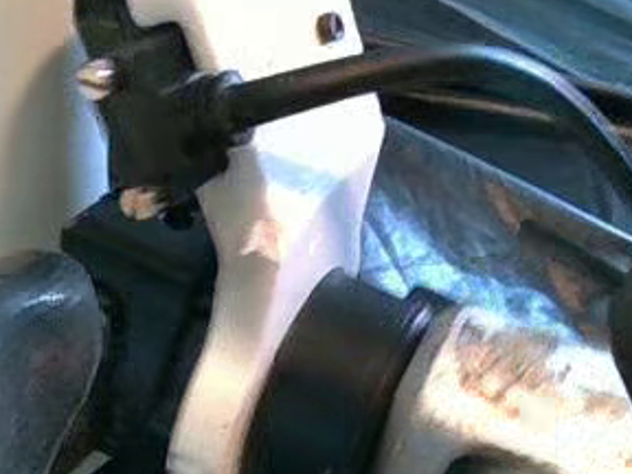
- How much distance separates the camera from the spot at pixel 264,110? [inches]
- 4.7 inches, roughly.
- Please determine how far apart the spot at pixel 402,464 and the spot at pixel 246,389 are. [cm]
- The distance is about 2.8 centimetres.
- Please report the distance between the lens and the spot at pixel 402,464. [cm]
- The spot at pixel 402,464 sits about 14.4 centimetres away.
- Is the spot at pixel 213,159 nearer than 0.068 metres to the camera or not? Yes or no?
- No
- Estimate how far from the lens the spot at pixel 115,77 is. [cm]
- That's 12.5 centimetres.
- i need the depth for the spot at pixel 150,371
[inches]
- The spot at pixel 150,371 sits about 5.9 inches away.
